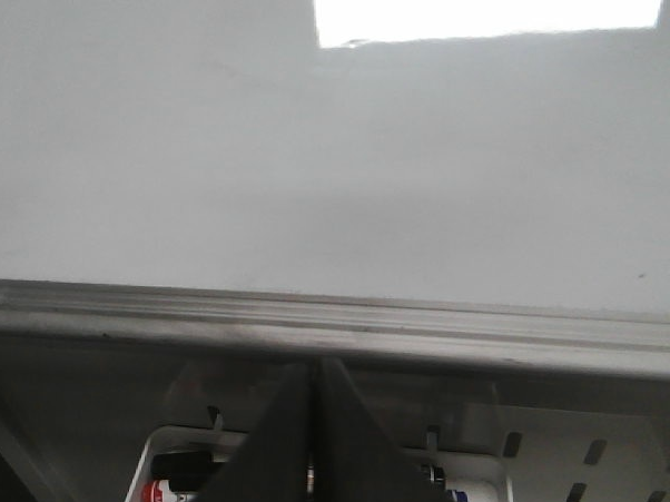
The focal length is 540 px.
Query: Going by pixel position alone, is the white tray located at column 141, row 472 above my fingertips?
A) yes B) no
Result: B
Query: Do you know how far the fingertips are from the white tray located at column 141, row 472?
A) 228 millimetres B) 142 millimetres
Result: A
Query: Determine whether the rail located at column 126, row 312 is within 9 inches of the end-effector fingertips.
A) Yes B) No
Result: A
